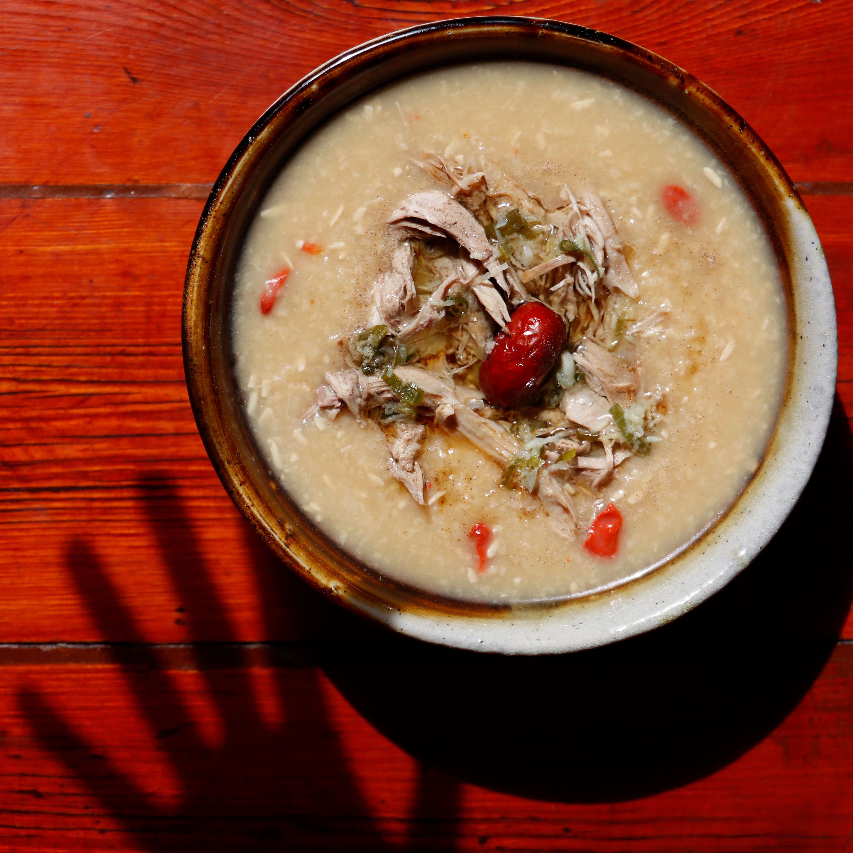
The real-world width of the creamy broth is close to 14.0 centimetres.
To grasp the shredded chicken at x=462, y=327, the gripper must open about 8.9 centimetres.
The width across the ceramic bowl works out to 16.1 centimetres.
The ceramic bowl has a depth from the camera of 23.7 centimetres.
